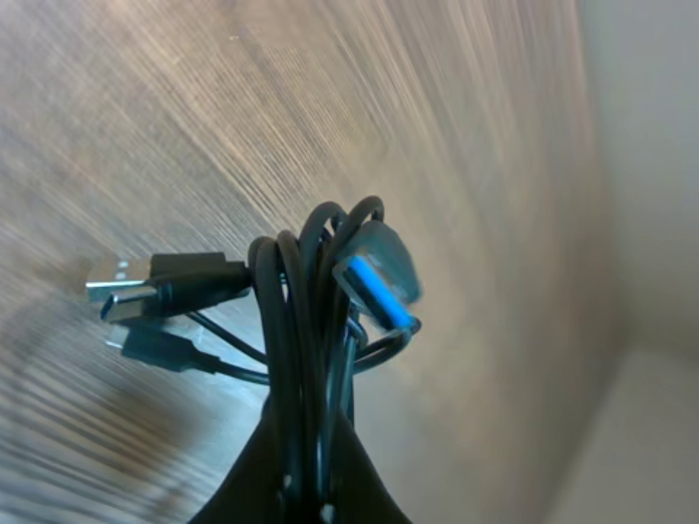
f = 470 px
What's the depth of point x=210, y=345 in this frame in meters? About 0.253 m
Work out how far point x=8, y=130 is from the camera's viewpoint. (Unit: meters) About 0.167 m
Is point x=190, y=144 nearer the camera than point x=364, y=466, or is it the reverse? Point x=364, y=466
